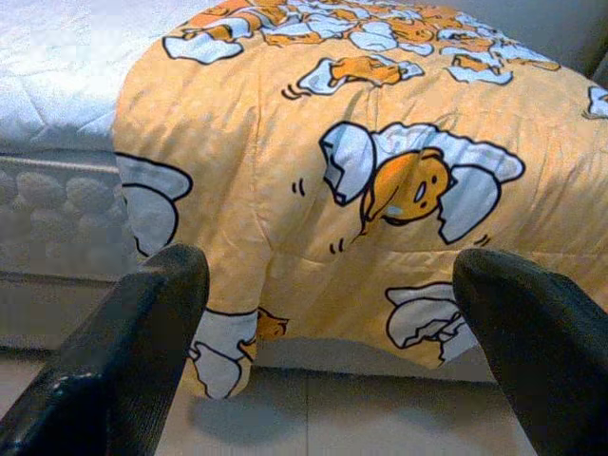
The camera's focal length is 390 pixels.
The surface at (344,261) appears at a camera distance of 55.0 centimetres.
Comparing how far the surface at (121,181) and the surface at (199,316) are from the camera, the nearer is the surface at (199,316).
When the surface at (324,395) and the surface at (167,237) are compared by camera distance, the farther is the surface at (324,395).
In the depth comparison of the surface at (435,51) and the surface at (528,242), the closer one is the surface at (528,242).
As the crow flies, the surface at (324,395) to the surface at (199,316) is 81.7 centimetres.
